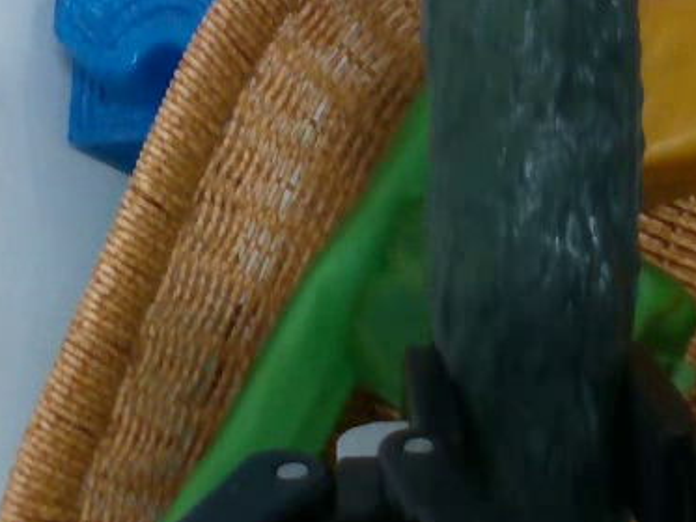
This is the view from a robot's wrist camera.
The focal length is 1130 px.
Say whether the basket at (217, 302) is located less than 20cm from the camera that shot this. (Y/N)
N
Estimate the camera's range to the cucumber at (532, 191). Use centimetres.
16.9cm
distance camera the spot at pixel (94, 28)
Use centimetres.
52.7cm
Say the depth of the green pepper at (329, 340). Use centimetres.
32.5cm
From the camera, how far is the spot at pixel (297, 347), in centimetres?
32.7cm
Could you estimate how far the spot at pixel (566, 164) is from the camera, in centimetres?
16.9cm
